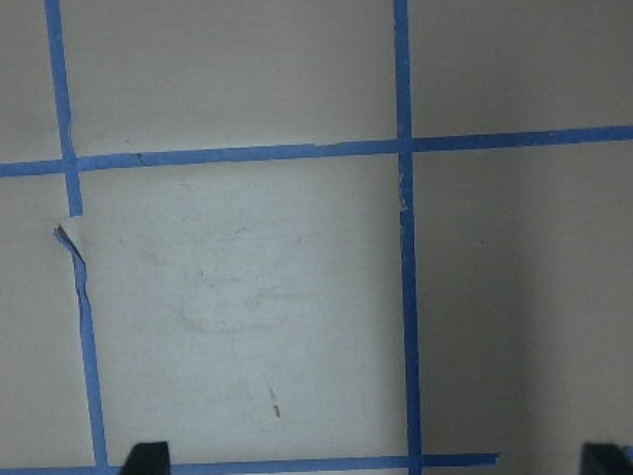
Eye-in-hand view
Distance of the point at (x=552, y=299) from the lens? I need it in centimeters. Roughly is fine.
49 centimeters
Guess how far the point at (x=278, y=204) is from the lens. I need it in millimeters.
482 millimeters
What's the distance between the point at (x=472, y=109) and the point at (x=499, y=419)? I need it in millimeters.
231 millimeters
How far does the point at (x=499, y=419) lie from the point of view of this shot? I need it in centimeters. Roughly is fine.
51 centimeters
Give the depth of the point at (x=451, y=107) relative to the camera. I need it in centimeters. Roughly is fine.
46 centimeters
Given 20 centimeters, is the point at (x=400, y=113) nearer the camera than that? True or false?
False
